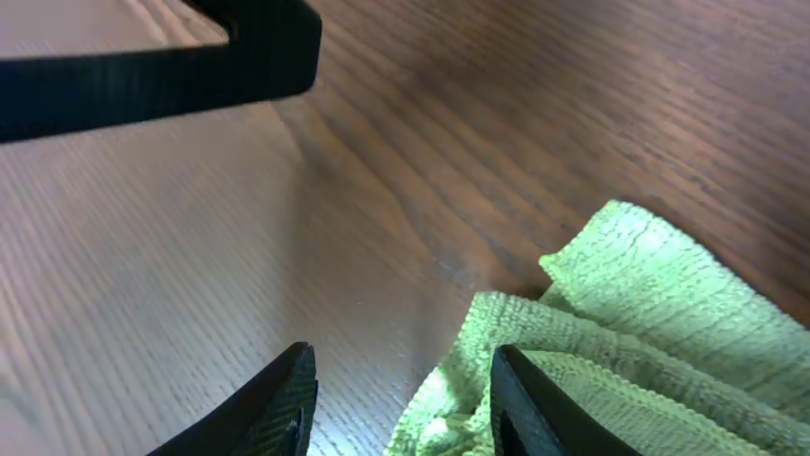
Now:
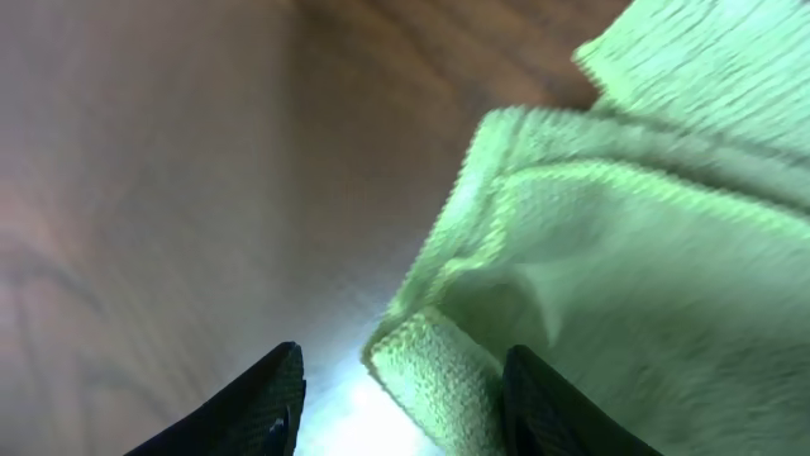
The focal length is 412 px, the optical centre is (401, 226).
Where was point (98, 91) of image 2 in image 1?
[90, 191]
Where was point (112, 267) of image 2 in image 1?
[64, 371]
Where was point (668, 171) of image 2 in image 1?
[603, 359]
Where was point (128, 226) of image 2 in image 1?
[95, 329]
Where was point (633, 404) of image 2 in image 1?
out of view
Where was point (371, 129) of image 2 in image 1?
[360, 275]
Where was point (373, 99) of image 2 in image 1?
[365, 249]
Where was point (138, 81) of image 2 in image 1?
[137, 190]
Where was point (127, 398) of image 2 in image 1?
out of view
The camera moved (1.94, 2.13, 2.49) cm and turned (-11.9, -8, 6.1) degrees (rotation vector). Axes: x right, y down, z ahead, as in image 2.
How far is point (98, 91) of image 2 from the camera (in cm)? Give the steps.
In image 1: (90, 191)
Lens distortion: small
Corrected for the turn = (90, 191) rotated by (11.9, 8, -6.1) degrees = (159, 138)
Disparity in x = 159 − 98 = 61 px
Pixels from centre = 159 − 401 = -242 px
Depth = (focal length × move right − pixels from centre × move ahead) / disparity = (412 × 1.94 − (-242) × 2.49) / 61 = (799.28 − (-602.58)) / 61 = 1401.86 / 61 = 23.0 cm
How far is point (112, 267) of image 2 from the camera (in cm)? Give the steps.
In image 1: (64, 371)
Lens distortion: small
Corrected for the turn = (64, 371) rotated by (11.9, 8, -6.1) degrees = (175, 298)
Disparity in x = 175 − 112 = 63 px
Pixels from centre = 175 − 401 = -226 px
Depth = (focal length × move right − pixels from centre × move ahead) / disparity = (412 × 1.94 − (-226) × 2.49) / 63 = (799.28 − (-562.74)) / 63 = 1362.02 / 63 = 21.6 cm
